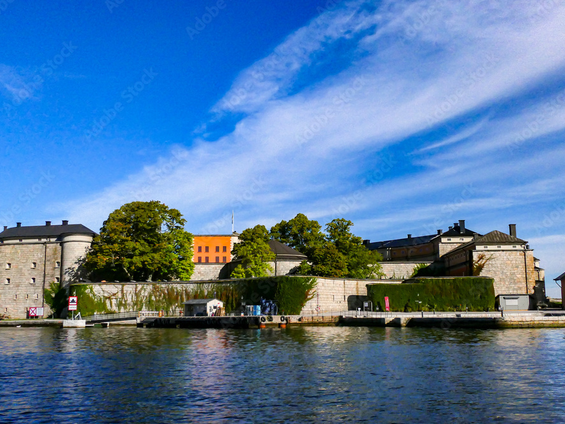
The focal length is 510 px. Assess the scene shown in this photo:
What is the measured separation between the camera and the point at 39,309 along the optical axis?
68219 millimetres

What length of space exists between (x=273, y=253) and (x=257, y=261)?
371 cm

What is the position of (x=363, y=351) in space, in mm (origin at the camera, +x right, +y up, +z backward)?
(4388, -7605, -27734)

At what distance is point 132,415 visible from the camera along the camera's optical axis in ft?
50.1

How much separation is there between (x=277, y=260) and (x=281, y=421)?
54408 mm

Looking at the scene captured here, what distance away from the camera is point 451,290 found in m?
58.4

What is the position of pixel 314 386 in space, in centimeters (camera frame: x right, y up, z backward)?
(121, -650, -1906)

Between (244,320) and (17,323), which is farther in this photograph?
(17,323)

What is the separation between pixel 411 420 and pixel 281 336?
24.7m

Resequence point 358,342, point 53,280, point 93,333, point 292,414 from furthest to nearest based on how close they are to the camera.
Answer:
1. point 53,280
2. point 93,333
3. point 358,342
4. point 292,414

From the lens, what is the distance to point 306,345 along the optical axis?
31.4m

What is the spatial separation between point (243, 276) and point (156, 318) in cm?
1237

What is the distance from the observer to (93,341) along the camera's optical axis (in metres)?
37.2

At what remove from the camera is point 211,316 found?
53.5 metres

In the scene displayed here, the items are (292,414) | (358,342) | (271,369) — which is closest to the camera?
(292,414)

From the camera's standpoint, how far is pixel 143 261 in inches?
2554

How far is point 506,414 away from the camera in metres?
14.7

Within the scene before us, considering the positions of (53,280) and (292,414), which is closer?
(292,414)

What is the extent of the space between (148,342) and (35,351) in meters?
7.09

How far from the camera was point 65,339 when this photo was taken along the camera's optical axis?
130ft

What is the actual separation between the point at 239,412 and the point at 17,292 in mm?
65602

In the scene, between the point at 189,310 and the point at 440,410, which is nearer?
the point at 440,410

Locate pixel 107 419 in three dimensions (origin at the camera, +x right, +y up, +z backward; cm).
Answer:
(-507, -602, -1489)
